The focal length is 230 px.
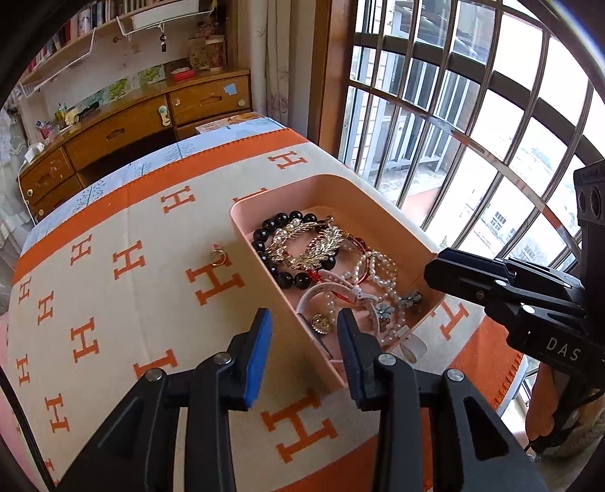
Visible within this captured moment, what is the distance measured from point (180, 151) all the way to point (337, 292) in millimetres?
391

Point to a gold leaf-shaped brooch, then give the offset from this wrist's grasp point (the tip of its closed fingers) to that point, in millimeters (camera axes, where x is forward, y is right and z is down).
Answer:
[321,242], offset (67, 18, -47)

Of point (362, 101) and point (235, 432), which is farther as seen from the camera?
point (362, 101)

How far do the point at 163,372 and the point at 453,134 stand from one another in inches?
25.02

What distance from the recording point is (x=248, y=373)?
0.236 ft

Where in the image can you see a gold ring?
[218, 257]

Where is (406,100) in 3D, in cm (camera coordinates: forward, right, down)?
(49.4, 29.4, -43.7)

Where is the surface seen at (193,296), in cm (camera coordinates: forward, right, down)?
(19.7, -10.0, 3.6)

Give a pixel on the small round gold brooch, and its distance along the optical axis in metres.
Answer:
(321, 324), 0.183 metres

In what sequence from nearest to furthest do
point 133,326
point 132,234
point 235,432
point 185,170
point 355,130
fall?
1. point 235,432
2. point 133,326
3. point 132,234
4. point 185,170
5. point 355,130

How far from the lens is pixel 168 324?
0.583 feet

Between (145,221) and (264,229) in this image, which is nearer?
(264,229)

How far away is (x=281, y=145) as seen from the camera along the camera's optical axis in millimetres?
368

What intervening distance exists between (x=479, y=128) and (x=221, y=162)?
1.793 ft

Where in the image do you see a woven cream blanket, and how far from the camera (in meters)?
(125, 303), 0.184 meters

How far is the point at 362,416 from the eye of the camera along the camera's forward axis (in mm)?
141

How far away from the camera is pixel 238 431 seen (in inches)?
5.17

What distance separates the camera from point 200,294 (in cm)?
19.8

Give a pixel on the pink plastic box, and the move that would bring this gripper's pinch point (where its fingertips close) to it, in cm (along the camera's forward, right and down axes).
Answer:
[377, 222], offset (9.0, 7.6, -6.9)

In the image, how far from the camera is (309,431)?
0.135m

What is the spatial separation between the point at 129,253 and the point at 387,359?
280mm

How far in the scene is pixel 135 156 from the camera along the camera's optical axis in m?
0.736
